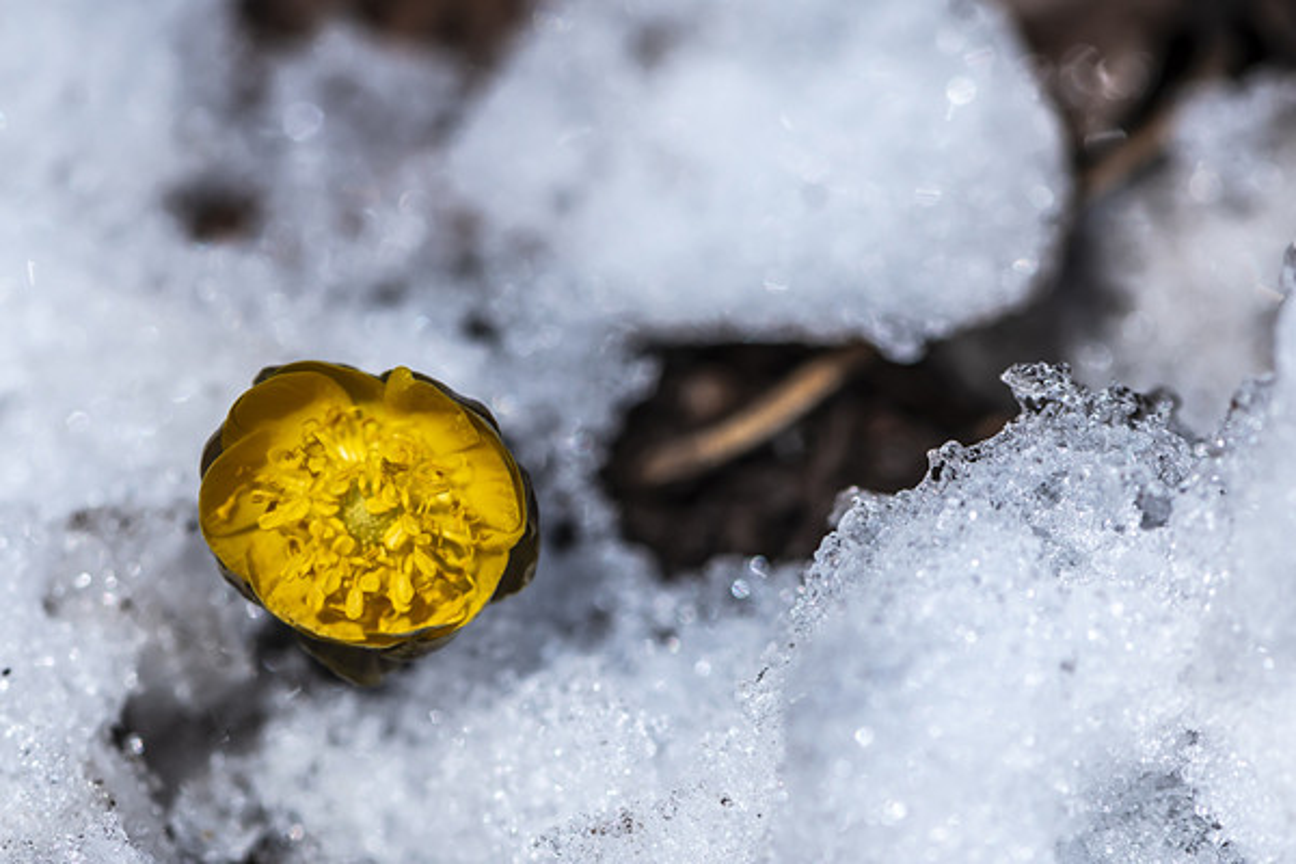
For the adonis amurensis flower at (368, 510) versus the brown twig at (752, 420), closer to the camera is the adonis amurensis flower.
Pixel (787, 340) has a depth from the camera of 200 millimetres.
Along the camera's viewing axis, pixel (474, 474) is 164 millimetres out.
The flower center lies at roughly 161 millimetres from the camera.
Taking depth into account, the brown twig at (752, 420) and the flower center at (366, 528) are 51 millimetres apart.
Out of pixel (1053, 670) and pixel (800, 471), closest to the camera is pixel (1053, 670).
